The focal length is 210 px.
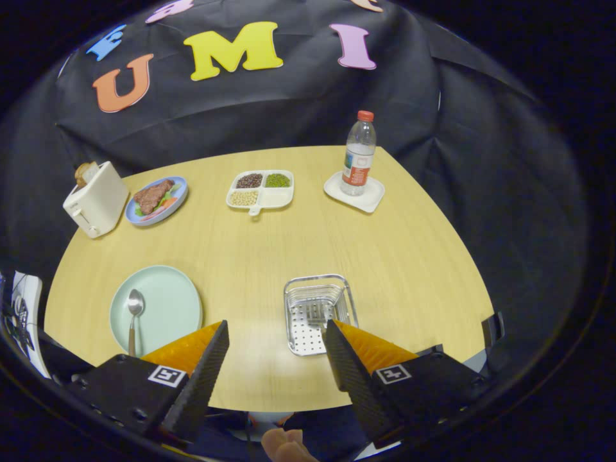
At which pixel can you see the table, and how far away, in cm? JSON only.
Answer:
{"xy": [249, 251], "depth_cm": 38.6}

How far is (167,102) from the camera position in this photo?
0.504 meters

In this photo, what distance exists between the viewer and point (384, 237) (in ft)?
1.361

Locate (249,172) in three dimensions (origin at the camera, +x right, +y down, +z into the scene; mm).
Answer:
(-166, -195, 562)

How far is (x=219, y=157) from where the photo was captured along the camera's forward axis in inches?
26.75

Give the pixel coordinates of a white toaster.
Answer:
(95, 199)

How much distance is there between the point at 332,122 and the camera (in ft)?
2.390

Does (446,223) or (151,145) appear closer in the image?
(446,223)

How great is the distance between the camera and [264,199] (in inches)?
18.80

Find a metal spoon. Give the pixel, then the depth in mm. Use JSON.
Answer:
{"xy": [135, 309], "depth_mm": 255}

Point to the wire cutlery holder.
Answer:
[296,298]

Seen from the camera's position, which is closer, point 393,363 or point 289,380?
point 393,363

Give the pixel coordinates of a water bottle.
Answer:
(359,154)

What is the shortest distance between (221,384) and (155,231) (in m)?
0.428

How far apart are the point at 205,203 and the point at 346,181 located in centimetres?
36.1

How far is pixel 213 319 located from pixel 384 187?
530 millimetres

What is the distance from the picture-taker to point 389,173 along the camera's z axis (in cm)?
60.8

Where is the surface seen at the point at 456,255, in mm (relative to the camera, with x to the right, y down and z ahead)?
(346, 59, 379)

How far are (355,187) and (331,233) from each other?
6.00 inches

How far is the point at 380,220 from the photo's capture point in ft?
1.488

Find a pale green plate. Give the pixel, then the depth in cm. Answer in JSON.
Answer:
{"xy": [173, 307], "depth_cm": 27.7}

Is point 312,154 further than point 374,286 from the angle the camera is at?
Yes

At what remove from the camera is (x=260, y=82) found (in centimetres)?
55.3
